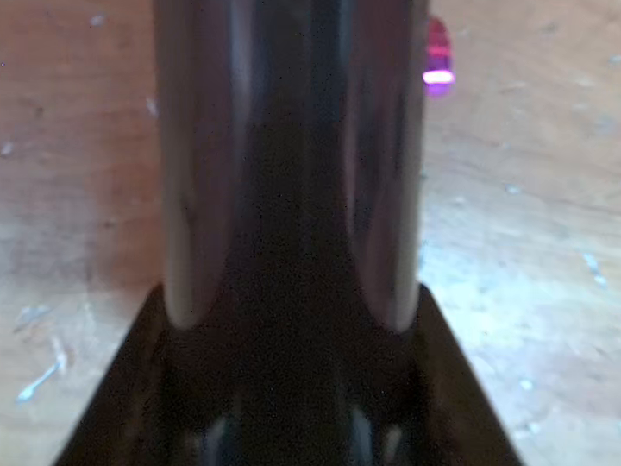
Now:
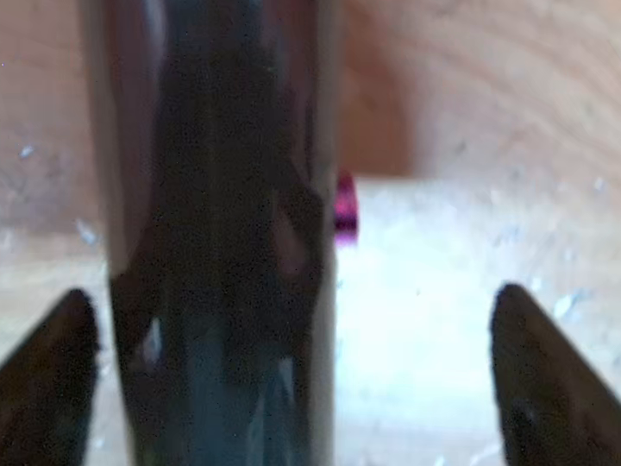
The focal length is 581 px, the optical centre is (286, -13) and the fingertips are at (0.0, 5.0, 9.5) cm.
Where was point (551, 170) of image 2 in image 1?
out of view
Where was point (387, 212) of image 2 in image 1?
[475, 97]
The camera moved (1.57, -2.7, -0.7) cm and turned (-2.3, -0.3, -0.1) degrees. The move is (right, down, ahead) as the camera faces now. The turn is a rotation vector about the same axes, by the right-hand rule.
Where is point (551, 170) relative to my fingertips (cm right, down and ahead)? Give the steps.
In image 1: out of view, so can't triangulate
Estimated depth ≈ 11.9 cm
Right of the camera ≈ 5.4 cm
Down from the camera ≈ 3.5 cm
Offset = (right, down, depth) − fingertips = (5.4, 3.5, 11.9) − (0.0, 5.0, 9.5) = (5.4, -1.5, 2.4) cm
Between the fingers? no
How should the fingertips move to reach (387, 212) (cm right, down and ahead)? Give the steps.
In image 1: (475, 97)
Lens distortion: small
With the camera's turn undone = (475, 97) rotated by (2.3, 0.3, 0.1) degrees = (477, 74)
Shift in y = 74 − 212 = -138 px
Pixels from centre = 74 − (-13) = 87 px
Depth = (focal length × move down − pixels from centre × move ahead) ÷ shift = (581 × (-2.7) − 87 × (-0.7)) ÷ (-138) = (-1568.7 − (-60.9)) ÷ (-138) = -1507.8 ÷ (-138) = 10.9 cm
Right of the camera ≈ 1.9 cm
Down from the camera ≈ 4.0 cm
Offset = (right, down, depth) − fingertips = (1.9, 4.0, 10.9) − (0.0, 5.0, 9.5) = (1.9, -1.0, 1.4) cm
Between the fingers? no
